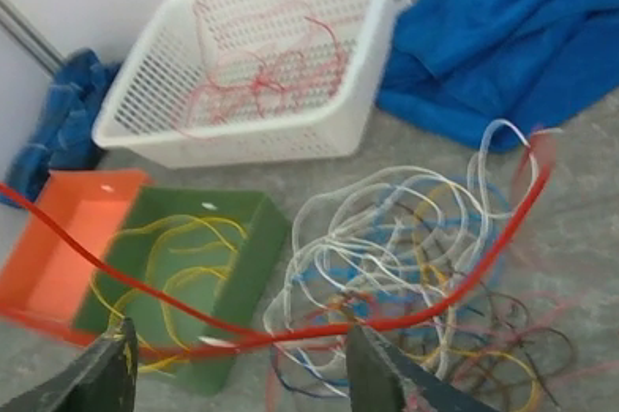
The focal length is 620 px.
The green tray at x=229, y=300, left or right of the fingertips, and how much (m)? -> 0.015 left
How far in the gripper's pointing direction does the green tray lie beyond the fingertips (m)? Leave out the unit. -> 0.261
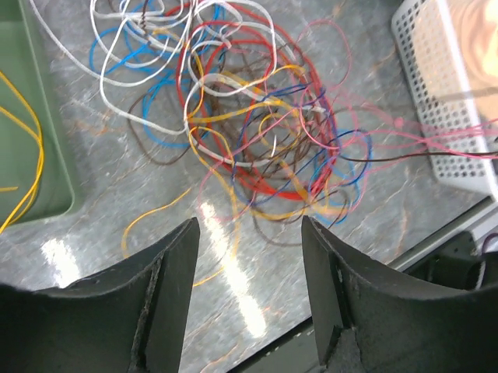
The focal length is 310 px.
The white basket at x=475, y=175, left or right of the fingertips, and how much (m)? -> 0.296 right
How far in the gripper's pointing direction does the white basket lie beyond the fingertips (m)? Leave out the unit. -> 0.187
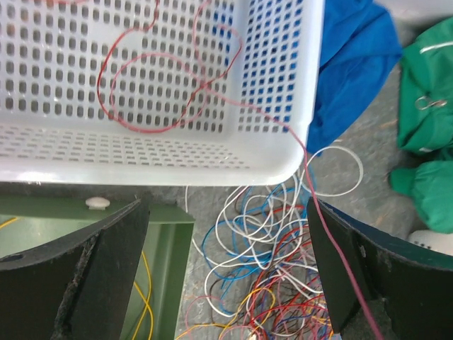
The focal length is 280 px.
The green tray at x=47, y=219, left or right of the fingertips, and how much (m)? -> 0.145 left
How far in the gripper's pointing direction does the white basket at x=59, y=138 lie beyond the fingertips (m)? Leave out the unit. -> 0.093
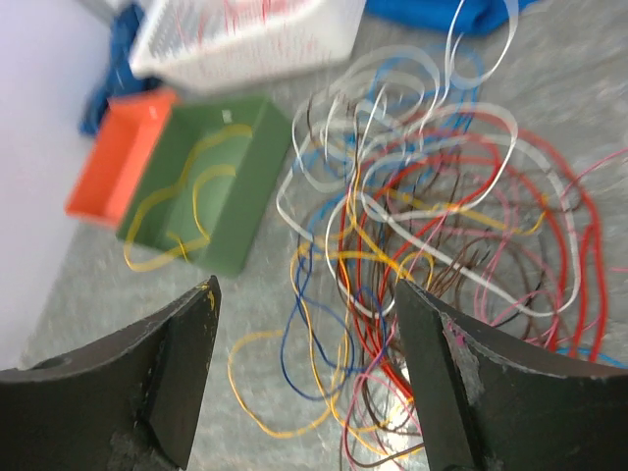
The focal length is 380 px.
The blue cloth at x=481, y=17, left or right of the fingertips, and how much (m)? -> 0.165 right
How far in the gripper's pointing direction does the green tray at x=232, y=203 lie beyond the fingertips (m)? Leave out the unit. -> 0.202
